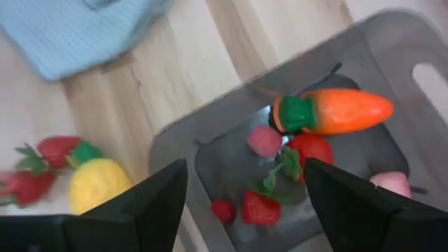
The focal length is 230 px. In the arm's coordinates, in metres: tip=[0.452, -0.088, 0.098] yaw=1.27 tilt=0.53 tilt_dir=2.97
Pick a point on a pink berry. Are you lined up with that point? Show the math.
Pink berry: at (264, 140)
Spot straight below the gripper: (245, 166)
Error right in the image ≈ 0.016 m
Error up in the image ≈ 0.022 m
Image right, in the arm's axes = (cos(yaw), sin(yaw)) = (cos(1.27), sin(1.27)) = (0.296, 0.955)
Image up, in the arm's axes = (-sin(yaw), cos(yaw)) = (-0.955, 0.296)
Move = error right * image right + error up * image up = 0.016 * (0.296, 0.955) + 0.022 * (-0.955, 0.296) = (-0.016, 0.022) m
New position = tip + move = (0.452, -0.088) + (-0.016, 0.022) = (0.436, -0.066) m
Distance to move = sqrt((-0.016)^2 + 0.022^2) = 0.027 m
Lined up (within 0.02 m)? 0.027 >= 0.02, so no
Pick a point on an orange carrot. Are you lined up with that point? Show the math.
Orange carrot: at (329, 112)
Spot straight below the gripper: (245, 166)
Error right in the image ≈ 0.066 m
Error up in the image ≈ 0.041 m
Image right, in the arm's axes = (cos(yaw), sin(yaw)) = (cos(1.27), sin(1.27)) = (0.296, 0.955)
Image up, in the arm's axes = (-sin(yaw), cos(yaw)) = (-0.955, 0.296)
Move = error right * image right + error up * image up = 0.066 * (0.296, 0.955) + 0.041 * (-0.955, 0.296) = (-0.020, 0.075) m
New position = tip + move = (0.452, -0.088) + (-0.020, 0.075) = (0.432, -0.013) m
Distance to move = sqrt((-0.020)^2 + 0.075^2) = 0.078 m
Lined up (within 0.02 m)? 0.078 >= 0.02, so no
